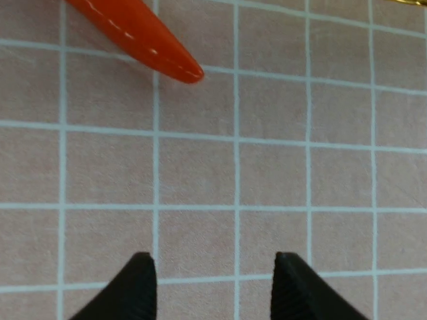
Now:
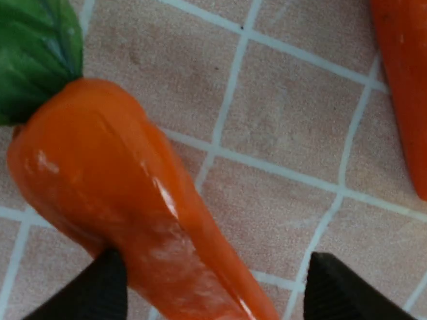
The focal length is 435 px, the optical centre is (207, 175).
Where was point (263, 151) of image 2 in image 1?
out of view
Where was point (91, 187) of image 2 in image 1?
out of view
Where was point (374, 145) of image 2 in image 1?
out of view
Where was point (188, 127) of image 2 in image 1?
out of view
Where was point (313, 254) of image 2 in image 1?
on the gripper
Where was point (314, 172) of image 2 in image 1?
out of view
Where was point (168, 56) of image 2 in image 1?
out of view
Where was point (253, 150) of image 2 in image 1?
out of view
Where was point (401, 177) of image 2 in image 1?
out of view
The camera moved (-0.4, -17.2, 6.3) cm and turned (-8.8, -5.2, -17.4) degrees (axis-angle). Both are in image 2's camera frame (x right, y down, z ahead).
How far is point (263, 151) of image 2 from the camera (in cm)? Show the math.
Match in image 1: out of view, so can't triangulate
Depth: about 15.2 cm
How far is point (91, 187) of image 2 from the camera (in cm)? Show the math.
Match in image 1: out of view, so can't triangulate
Depth: about 10.5 cm
